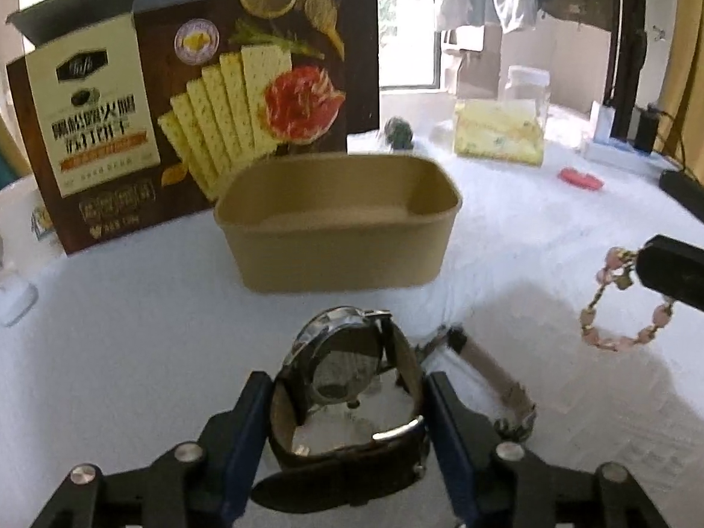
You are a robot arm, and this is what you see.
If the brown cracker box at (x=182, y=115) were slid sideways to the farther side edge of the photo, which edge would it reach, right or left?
right
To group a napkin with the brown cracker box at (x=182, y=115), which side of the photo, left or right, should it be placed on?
left
